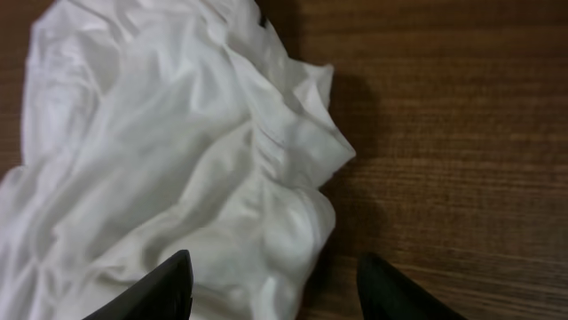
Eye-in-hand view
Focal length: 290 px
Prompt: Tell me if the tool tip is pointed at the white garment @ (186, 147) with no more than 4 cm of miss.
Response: no

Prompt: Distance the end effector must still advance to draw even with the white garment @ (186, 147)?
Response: 6.8 cm

